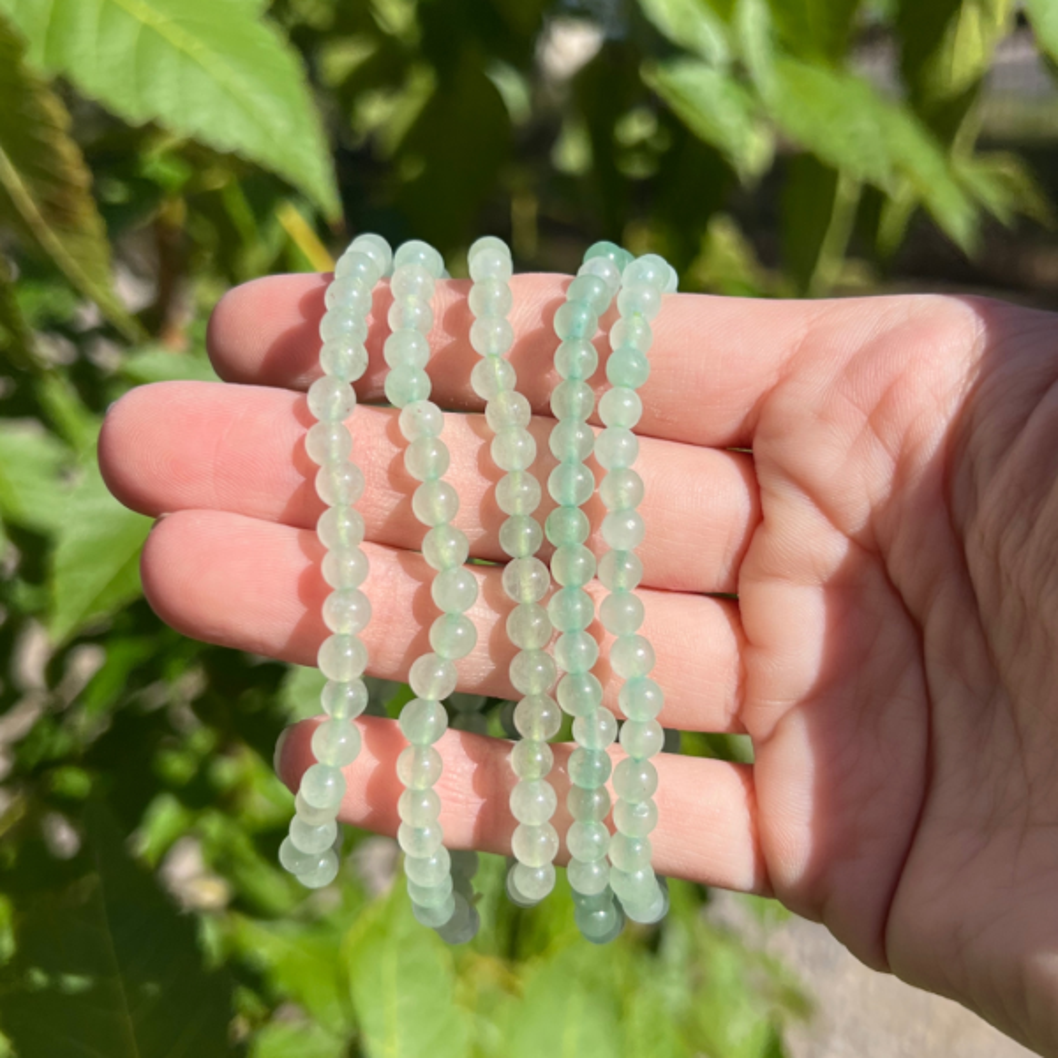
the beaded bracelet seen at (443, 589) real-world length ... 3.5 inches.
